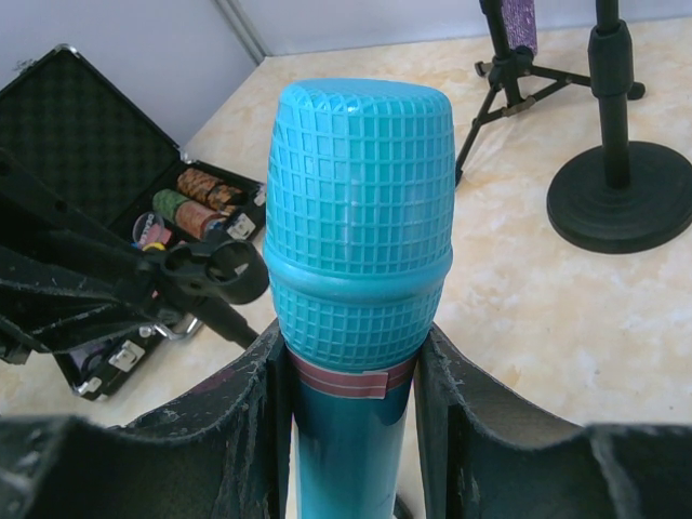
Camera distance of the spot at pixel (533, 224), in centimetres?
39 cm
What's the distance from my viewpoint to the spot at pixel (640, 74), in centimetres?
44 cm
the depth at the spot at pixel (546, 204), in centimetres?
39 cm
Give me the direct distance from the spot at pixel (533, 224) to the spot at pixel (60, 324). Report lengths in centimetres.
35 cm
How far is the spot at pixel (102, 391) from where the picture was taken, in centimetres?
49 cm
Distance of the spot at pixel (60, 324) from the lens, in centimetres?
27 cm
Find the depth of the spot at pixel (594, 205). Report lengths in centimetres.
35 cm
